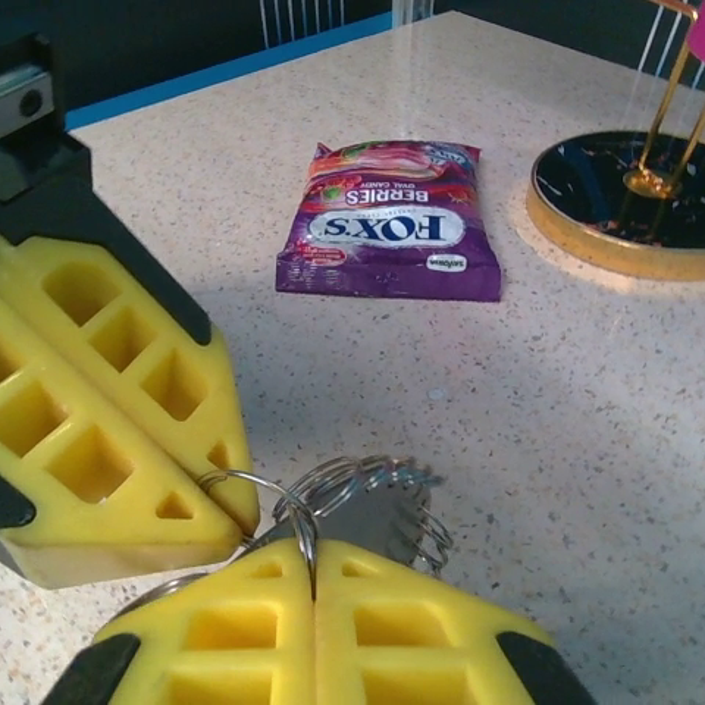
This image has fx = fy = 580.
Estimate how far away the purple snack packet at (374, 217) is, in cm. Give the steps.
True span ≈ 12.0 cm
Endpoints: (296, 215), (482, 222)
Span in pixels = sqrt((482 - 296)^2 + (222 - 215)^2) = 186 px
Depth = focal length * true span / span in pixels = 580 * 12.0 / 186 = 37.4 cm
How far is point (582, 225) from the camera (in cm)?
35.4
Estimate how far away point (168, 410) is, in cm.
11.0
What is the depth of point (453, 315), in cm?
33.9
